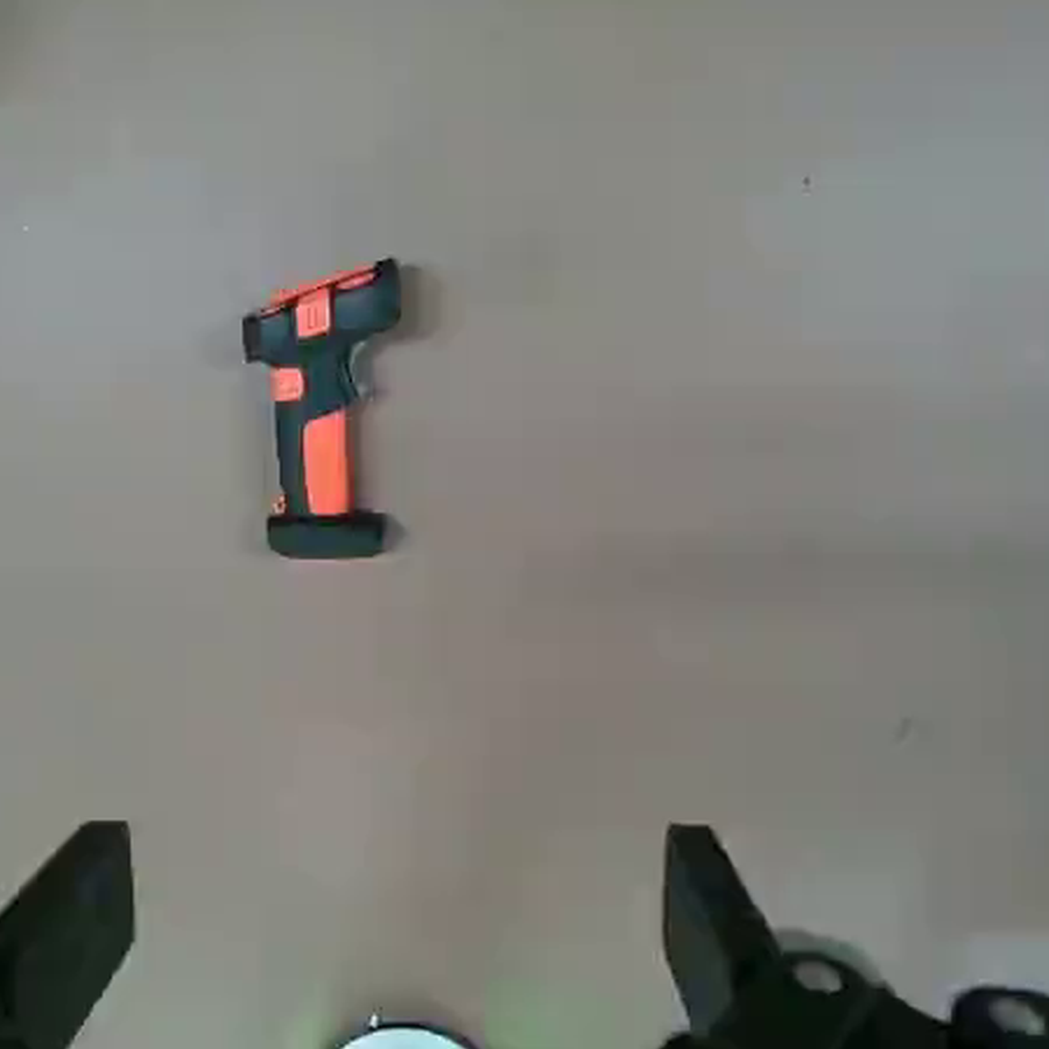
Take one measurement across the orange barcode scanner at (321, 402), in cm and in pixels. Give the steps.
Actual size ≈ 18.2 cm
Edges: (321, 280), (321, 558)
Size in the image = 558 − 280 = 278 px
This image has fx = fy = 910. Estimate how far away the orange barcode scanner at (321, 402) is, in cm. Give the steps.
Distance = focal length × actual size / size in the image = 910 × 18.2 / 278 = 59.6 cm
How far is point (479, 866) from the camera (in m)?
0.695
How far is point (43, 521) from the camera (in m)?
0.637
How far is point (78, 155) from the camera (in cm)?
57.9
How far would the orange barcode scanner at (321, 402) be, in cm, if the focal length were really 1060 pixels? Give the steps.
Distance = focal length × actual size / size in the image = 1060 × 18.2 / 278 = 69.4 cm
